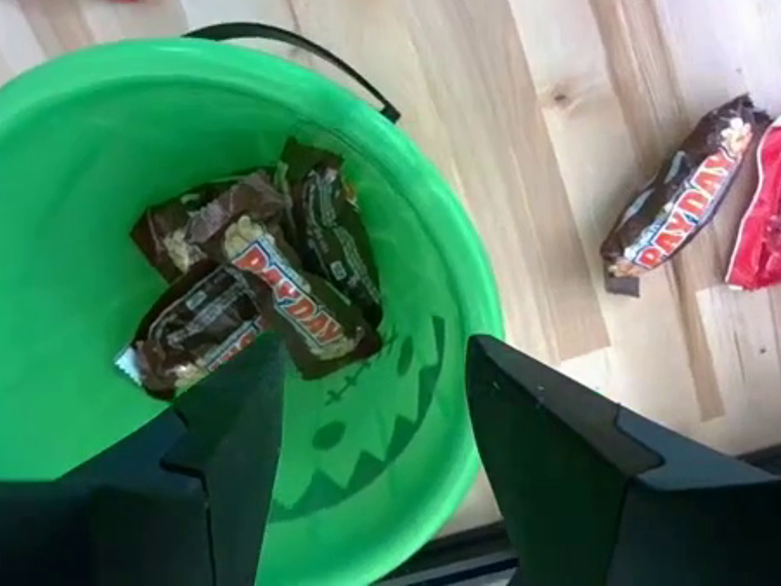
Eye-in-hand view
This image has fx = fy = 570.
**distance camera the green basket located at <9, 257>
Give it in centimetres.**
17.8

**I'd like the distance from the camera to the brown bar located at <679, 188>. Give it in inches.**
9.1

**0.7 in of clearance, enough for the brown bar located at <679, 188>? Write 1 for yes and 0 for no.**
0

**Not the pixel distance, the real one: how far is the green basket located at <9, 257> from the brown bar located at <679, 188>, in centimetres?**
25.4

